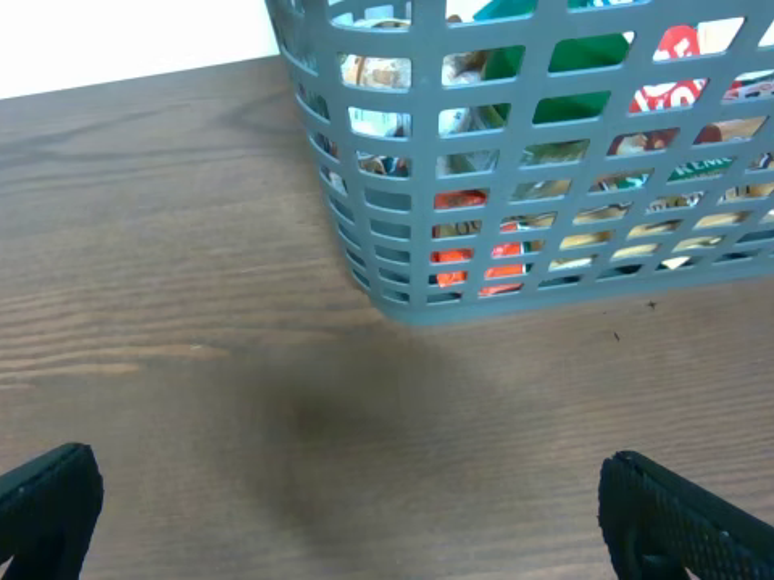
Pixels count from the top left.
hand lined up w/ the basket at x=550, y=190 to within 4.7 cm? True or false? false
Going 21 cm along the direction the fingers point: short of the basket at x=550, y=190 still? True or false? false
